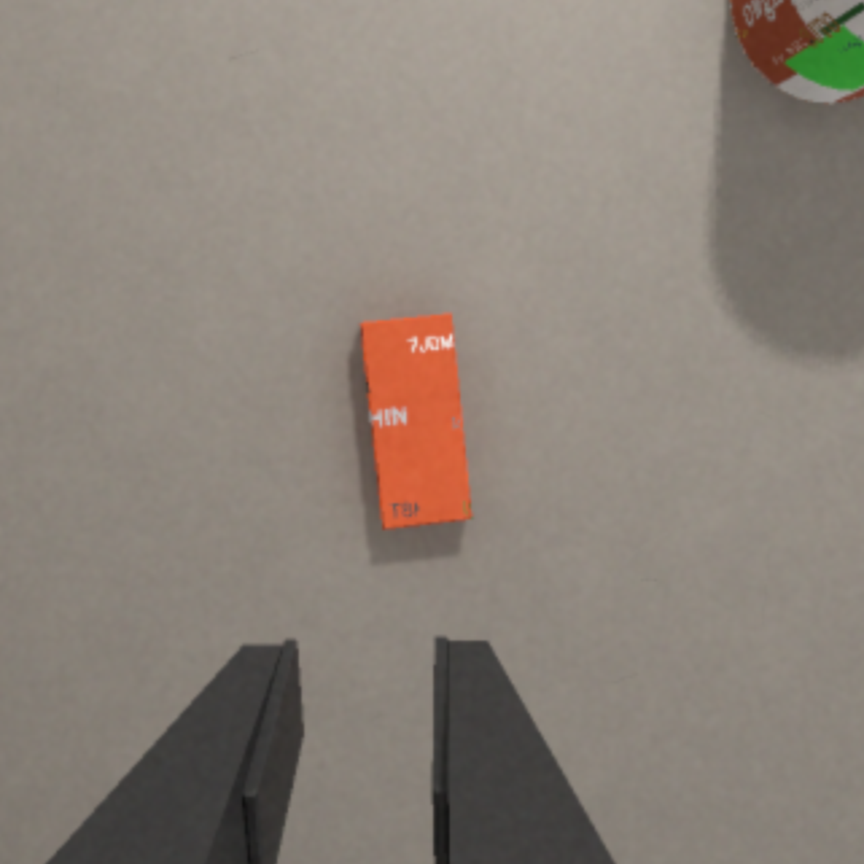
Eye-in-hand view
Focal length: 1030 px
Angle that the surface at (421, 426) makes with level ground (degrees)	0 deg
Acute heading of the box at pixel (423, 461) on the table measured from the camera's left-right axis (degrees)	84 deg
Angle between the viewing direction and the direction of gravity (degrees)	7 deg
